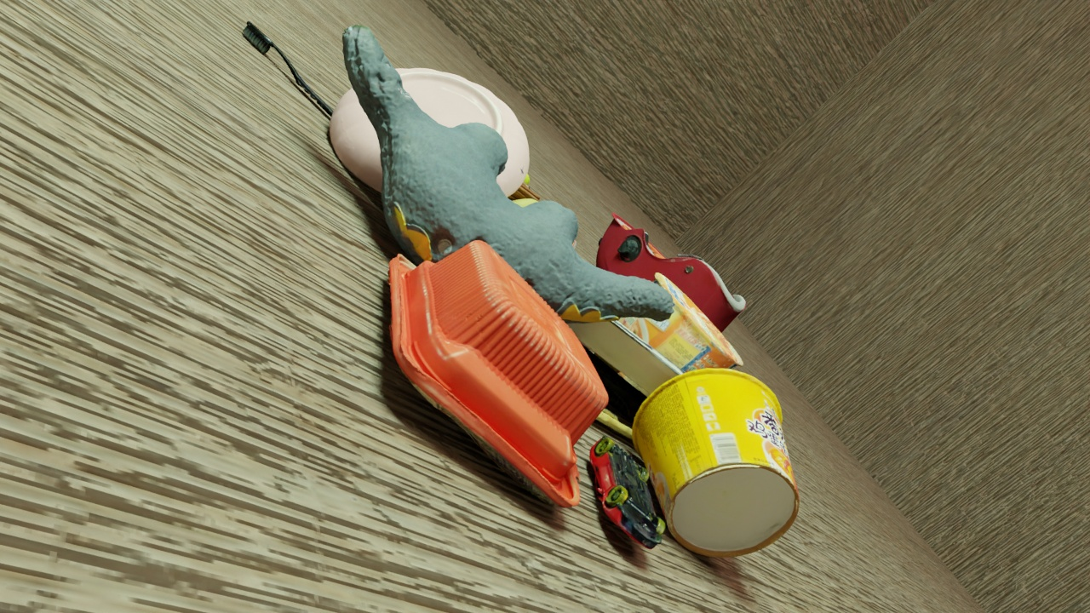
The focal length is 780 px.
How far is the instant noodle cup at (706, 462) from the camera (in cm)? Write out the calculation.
Edges: (716, 368), (716, 556)
True span ≈ 16.3 cm
Span in pixels = 556 - 368 = 188 px
Distance from the camera = focal length · true span / span in pixels = 780 · 16.3 / 188 = 67.6 cm
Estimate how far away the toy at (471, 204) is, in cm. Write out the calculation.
Edges: (347, 27), (657, 320)
True span ≈ 35.0 cm
Span in pixels = √((657 - 347)² + (320 - 27)²) = 427 px
Distance from the camera = focal length · true span / span in pixels = 780 · 35.0 / 427 = 63.9 cm
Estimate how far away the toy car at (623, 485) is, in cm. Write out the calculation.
Edges: (606, 435), (646, 547)
True span ≈ 8.9 cm
Span in pixels = √((646 - 606)² + (547 - 435)²) = 119 px
Distance from the camera = focal length · true span / span in pixels = 780 · 8.9 / 119 = 58.3 cm
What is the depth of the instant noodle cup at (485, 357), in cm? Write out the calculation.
Edges: (393, 258), (578, 441)
True span ≈ 17.9 cm
Span in pixels = √((578 - 393)² + (441 - 258)²) = 260 px
Distance from the camera = focal length · true span / span in pixels = 780 · 17.9 / 260 = 53.7 cm
